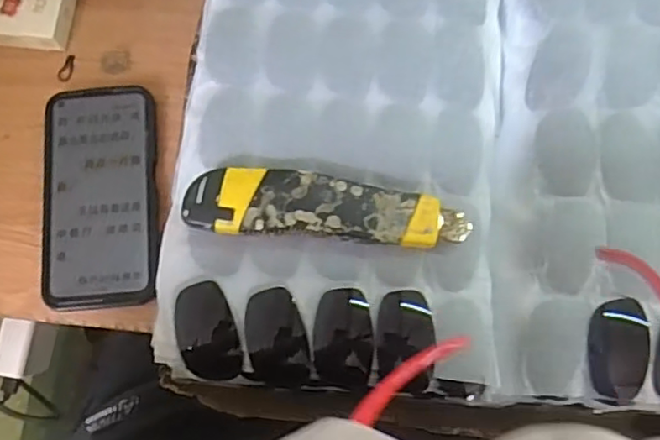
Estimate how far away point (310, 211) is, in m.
0.341
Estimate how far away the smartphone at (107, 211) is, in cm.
45.2
